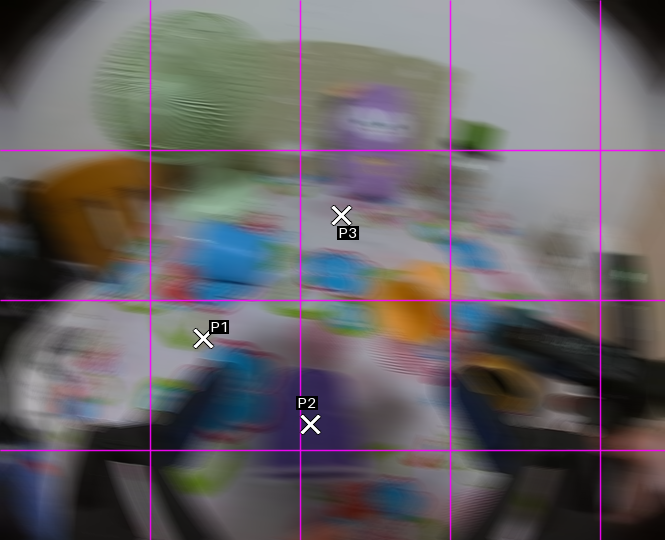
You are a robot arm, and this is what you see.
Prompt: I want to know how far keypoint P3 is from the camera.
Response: 39.2 centimeters.

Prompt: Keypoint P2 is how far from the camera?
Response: 13.2 centimeters.

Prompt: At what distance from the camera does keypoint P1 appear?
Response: 22.9 centimeters.

